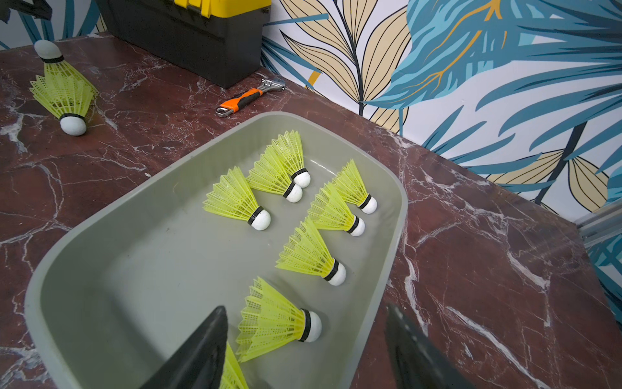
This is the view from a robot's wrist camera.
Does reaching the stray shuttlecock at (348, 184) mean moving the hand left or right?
right
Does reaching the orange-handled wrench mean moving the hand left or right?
left
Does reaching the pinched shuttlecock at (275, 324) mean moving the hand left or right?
left
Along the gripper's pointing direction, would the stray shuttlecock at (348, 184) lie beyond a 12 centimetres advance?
yes
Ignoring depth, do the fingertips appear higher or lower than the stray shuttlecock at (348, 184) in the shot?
lower
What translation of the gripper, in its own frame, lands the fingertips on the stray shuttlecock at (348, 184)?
right: 6.0 centimetres; down: 4.5 centimetres; forward: 22.8 centimetres
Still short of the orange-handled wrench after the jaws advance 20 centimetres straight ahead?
yes
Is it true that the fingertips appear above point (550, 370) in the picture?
yes
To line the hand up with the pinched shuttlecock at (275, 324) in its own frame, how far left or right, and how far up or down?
left: 2.8 centimetres; down: 9.5 centimetres
